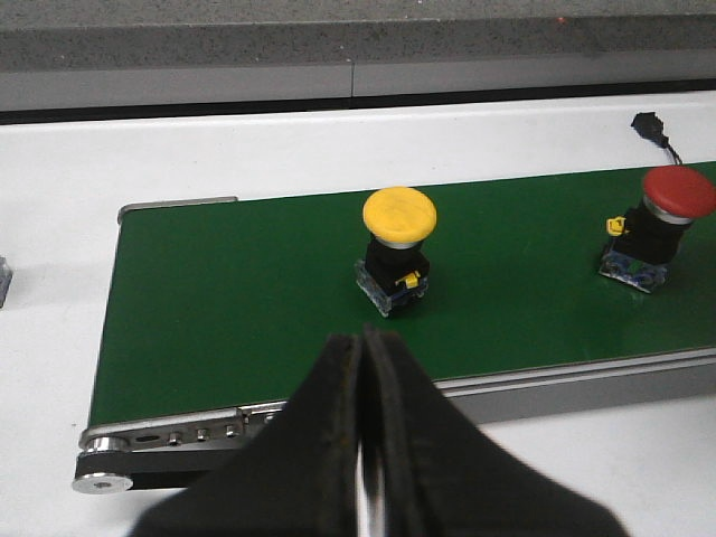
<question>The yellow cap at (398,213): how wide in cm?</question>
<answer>3.7</answer>
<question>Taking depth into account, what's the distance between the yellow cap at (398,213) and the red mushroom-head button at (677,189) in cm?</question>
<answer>15.1</answer>
